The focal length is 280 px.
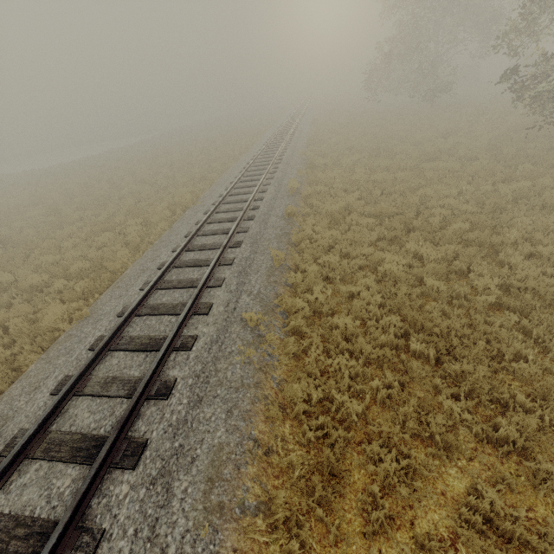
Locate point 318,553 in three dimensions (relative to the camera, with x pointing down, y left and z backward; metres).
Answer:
(3.54, -0.54, -3.55)

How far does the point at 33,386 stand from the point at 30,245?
9.99m

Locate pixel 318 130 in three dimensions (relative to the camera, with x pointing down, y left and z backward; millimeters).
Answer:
(-13846, -3880, -26141)

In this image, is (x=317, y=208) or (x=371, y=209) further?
(x=317, y=208)

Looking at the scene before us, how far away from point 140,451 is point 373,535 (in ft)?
11.2

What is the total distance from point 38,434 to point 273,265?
6.13 m

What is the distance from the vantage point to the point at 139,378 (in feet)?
17.4

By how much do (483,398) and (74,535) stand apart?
6.04 meters

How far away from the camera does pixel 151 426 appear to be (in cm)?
454

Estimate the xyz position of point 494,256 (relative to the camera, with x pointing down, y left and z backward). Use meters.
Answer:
(-0.58, -6.24, -7.94)

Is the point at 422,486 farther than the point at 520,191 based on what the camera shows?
No

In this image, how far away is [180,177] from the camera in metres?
19.8

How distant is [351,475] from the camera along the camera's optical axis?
4.18 meters

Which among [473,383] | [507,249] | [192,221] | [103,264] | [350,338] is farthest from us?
[192,221]

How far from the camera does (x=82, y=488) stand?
146 inches

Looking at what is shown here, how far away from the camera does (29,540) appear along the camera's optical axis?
3.49 meters

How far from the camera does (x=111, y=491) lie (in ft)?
12.6

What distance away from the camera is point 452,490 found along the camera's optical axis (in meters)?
3.86

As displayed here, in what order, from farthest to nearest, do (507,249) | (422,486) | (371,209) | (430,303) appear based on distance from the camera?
1. (371,209)
2. (507,249)
3. (430,303)
4. (422,486)

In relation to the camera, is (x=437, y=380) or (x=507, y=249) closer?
(x=437, y=380)

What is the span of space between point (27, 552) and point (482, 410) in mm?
6717

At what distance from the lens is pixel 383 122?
26.0 meters
